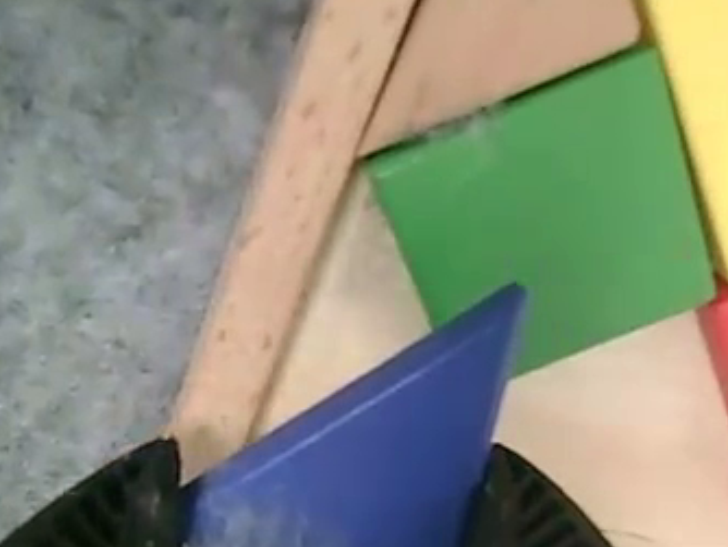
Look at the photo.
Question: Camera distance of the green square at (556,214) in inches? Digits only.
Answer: 5

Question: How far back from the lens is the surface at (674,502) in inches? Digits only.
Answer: 6

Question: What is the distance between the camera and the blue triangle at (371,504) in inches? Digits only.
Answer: 5

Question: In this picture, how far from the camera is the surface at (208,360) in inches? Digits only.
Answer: 5

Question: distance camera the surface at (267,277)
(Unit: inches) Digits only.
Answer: 5

